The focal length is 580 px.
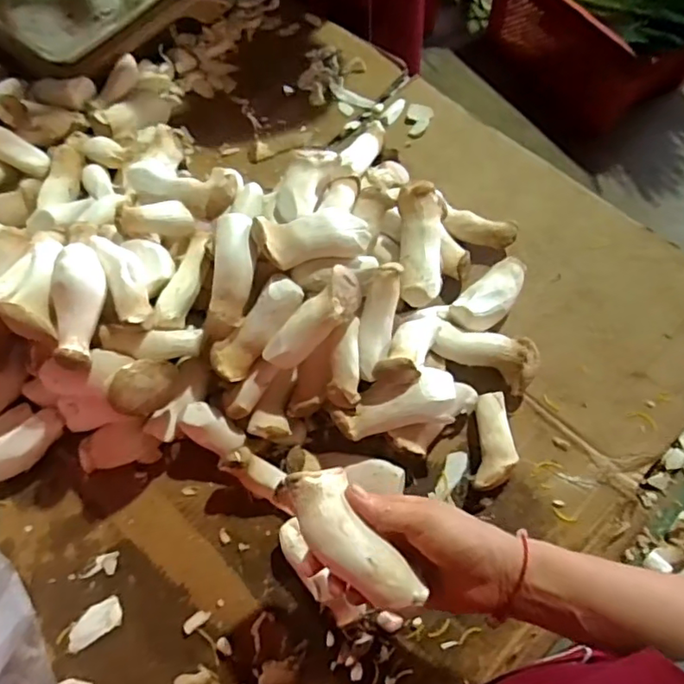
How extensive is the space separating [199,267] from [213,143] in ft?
0.806

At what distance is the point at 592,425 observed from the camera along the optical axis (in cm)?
56.6

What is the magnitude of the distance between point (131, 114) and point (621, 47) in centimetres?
119.9

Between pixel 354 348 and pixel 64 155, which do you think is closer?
pixel 354 348

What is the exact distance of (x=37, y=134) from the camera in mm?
649

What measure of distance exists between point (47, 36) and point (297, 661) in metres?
0.716

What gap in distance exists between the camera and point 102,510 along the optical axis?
0.550 metres

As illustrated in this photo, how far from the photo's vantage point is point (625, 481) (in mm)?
536

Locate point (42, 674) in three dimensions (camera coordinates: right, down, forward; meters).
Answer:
(-0.257, 0.285, 0.495)

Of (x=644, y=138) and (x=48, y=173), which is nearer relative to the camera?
(x=48, y=173)

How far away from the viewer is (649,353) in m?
0.580

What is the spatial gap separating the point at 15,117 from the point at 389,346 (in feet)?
1.599

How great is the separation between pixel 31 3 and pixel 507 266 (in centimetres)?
64.3

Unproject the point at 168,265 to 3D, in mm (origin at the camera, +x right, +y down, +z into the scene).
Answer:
(-163, -72, 543)

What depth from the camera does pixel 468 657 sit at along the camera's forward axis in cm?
49.0

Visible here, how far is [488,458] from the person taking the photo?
530mm

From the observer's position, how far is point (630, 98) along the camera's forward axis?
1456 mm

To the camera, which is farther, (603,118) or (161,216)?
(603,118)

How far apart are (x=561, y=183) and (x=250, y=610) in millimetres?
531

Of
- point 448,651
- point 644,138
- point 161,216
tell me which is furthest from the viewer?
point 644,138

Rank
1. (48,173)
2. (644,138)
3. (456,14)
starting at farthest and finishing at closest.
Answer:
(456,14)
(644,138)
(48,173)

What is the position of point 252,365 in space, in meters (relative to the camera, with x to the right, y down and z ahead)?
(-0.083, 0.022, 0.534)

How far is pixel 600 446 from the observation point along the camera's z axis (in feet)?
1.846
